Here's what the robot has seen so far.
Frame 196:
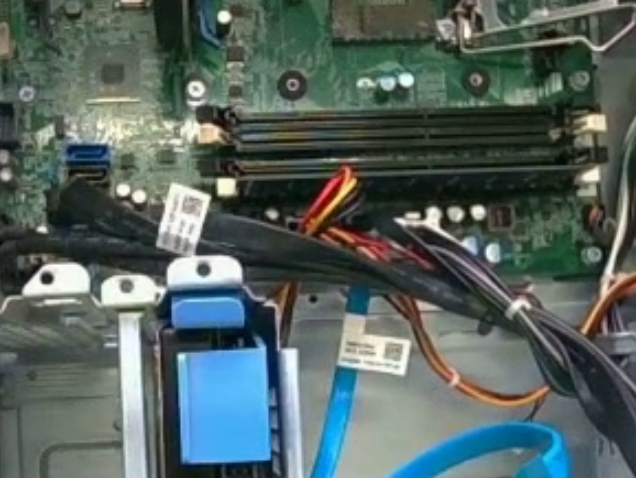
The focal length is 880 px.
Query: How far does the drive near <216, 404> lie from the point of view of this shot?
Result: 20.0 cm
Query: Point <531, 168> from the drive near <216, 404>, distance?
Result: 18.3 cm
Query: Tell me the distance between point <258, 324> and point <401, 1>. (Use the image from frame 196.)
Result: 20.6 cm
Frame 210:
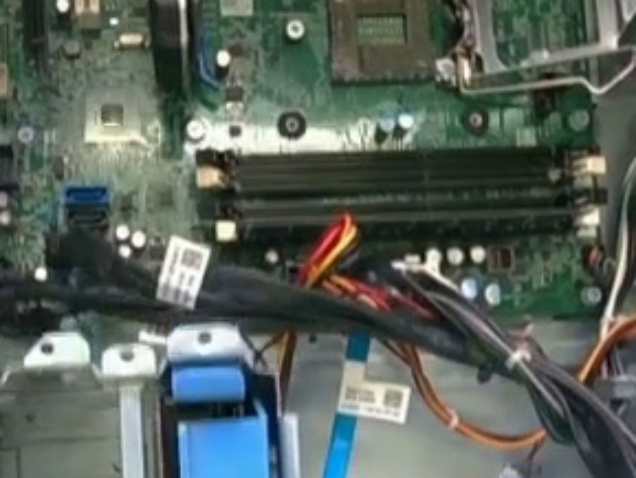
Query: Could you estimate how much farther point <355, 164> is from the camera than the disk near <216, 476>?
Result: 15.8 cm
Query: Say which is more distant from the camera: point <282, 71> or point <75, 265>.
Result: point <282, 71>
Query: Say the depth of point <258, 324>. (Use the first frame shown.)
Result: 21.4 cm
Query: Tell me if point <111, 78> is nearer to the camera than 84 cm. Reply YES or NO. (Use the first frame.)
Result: YES
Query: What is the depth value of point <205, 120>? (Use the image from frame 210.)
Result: 35.7 cm
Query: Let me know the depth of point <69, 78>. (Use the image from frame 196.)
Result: 35.0 cm
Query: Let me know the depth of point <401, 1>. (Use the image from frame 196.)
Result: 37.7 cm
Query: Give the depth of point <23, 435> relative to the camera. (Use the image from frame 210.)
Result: 33.6 cm
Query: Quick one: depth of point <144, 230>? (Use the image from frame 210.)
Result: 34.3 cm
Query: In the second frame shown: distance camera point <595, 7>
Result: 37.1 cm
